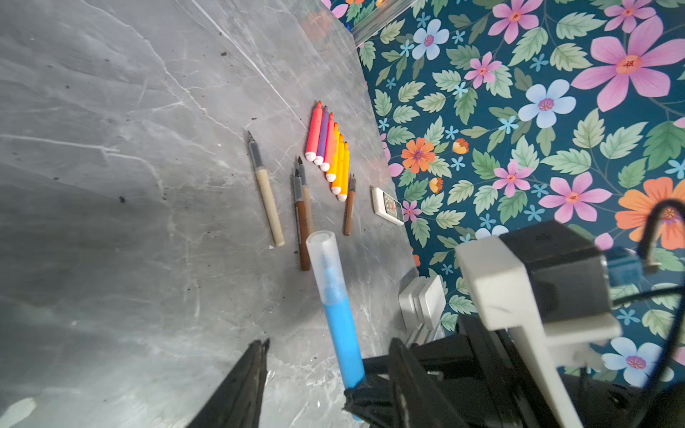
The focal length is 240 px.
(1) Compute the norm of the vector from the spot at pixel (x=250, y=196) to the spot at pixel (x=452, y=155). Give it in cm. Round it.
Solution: Around 55 cm
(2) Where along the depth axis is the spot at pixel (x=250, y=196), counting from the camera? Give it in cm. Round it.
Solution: Around 25 cm
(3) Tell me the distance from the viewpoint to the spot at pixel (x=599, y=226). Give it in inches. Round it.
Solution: Around 19 in
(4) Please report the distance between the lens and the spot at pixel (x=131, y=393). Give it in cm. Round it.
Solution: Around 14 cm
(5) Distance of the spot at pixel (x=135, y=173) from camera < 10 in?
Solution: Yes
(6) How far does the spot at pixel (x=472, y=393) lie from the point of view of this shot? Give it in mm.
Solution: Around 123 mm
